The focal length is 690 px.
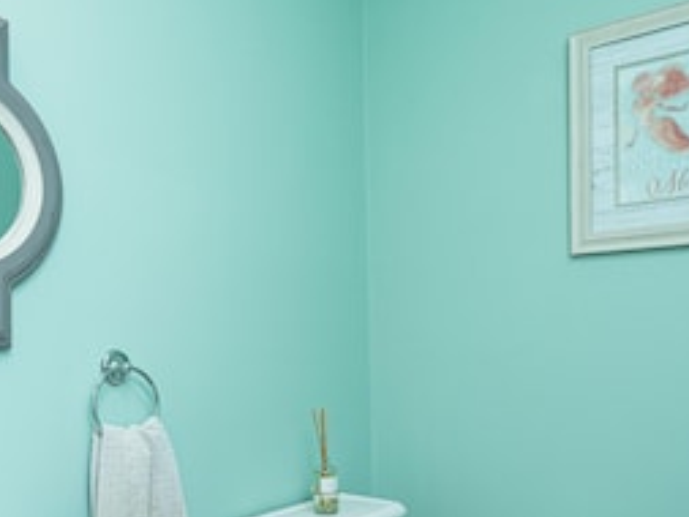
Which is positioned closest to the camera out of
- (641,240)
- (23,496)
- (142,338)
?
(23,496)

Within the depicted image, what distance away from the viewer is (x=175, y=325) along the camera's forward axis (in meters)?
1.42

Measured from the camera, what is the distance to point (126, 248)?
1.34 m

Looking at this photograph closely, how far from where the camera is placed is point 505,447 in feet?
5.77

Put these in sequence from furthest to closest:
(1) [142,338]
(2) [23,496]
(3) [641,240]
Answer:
(3) [641,240] → (1) [142,338] → (2) [23,496]

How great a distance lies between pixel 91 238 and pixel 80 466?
0.43 m

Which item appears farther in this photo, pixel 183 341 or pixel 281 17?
pixel 281 17

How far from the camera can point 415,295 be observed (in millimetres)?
1959

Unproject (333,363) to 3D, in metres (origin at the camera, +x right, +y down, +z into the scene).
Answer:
(-0.04, 0.30, 1.87)

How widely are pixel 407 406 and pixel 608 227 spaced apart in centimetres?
70

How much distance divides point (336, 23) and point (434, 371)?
101 cm

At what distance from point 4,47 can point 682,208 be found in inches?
55.3

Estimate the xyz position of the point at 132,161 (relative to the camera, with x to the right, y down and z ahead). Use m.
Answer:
(-0.43, -0.18, 1.38)

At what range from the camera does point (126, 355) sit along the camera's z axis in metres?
1.31

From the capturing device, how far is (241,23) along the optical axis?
169 centimetres

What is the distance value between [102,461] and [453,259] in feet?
3.57

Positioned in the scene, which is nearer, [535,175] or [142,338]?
[142,338]

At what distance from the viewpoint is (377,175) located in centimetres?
208

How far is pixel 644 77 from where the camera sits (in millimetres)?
1686

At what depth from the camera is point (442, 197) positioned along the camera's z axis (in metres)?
1.94

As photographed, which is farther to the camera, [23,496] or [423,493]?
[423,493]

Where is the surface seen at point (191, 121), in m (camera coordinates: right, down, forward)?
(-0.34, -0.29, 1.53)

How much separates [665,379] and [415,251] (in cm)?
71
